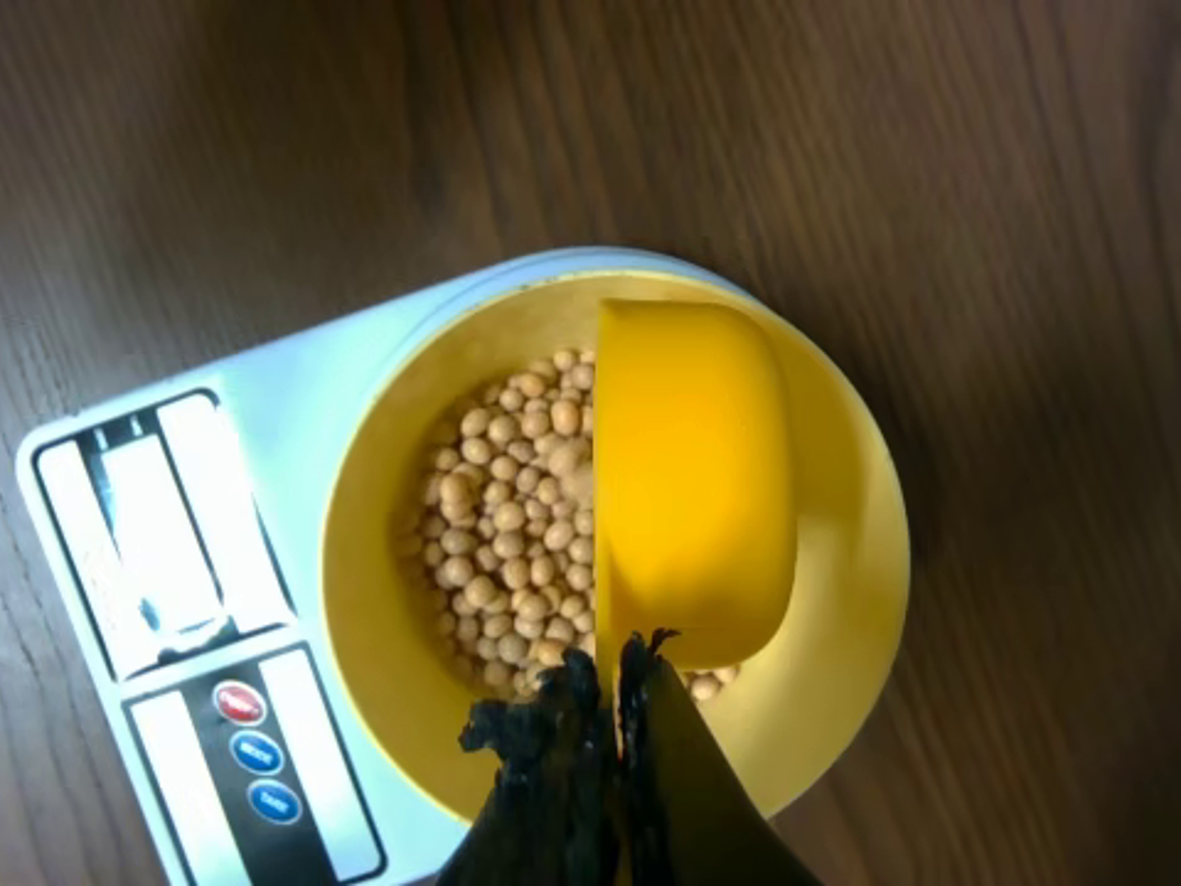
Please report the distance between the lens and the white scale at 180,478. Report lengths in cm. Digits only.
21.3
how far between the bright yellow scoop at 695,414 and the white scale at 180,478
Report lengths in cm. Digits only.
16.0
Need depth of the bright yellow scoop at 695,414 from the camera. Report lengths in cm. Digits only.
11.3
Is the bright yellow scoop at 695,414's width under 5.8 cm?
Yep.
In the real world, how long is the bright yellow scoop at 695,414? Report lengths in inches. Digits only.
2.2
